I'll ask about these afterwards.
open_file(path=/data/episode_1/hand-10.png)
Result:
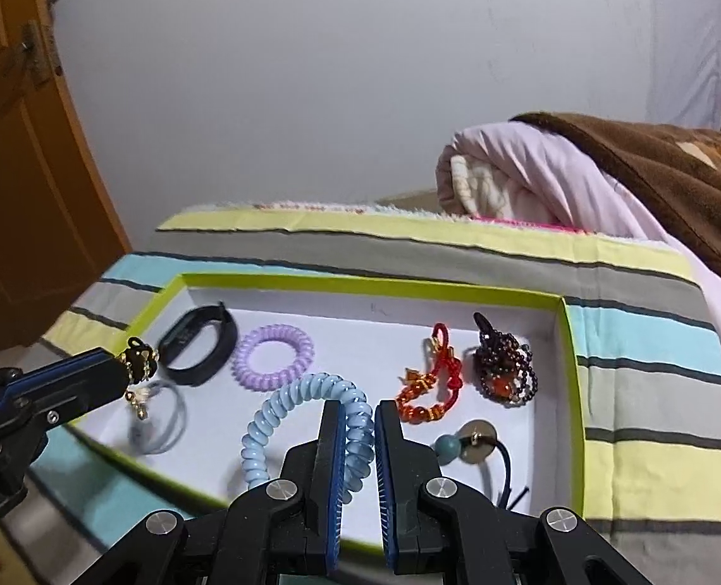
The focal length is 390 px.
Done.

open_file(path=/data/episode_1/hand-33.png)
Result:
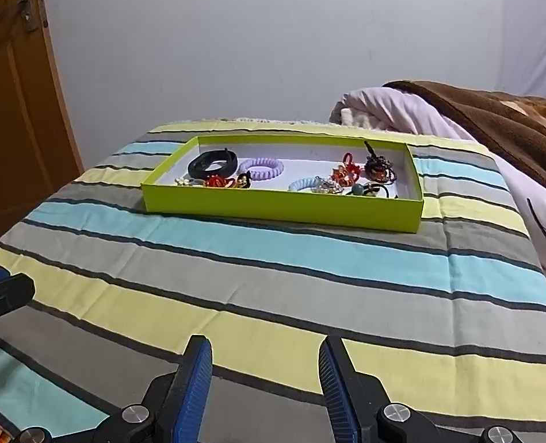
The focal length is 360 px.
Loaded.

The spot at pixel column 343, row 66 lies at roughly 139.1 centimeters from the camera.
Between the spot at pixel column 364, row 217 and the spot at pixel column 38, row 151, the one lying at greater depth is the spot at pixel column 38, row 151.
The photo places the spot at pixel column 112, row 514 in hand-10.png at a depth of 16.2 centimeters.
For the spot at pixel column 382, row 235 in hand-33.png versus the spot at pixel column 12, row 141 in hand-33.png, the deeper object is the spot at pixel column 12, row 141 in hand-33.png.
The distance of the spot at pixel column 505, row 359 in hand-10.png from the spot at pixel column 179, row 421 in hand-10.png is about 19.2 centimeters.
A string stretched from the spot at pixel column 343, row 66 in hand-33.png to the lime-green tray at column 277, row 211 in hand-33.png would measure 128.4 centimeters.
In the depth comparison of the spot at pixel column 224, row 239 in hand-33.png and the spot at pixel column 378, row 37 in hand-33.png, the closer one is the spot at pixel column 224, row 239 in hand-33.png.
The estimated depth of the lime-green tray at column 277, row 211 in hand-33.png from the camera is 32.5 centimeters.
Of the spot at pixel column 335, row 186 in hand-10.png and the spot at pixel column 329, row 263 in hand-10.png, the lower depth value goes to the spot at pixel column 329, row 263 in hand-10.png.
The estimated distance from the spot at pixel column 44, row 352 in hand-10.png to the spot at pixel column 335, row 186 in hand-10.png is 110.3 centimeters.
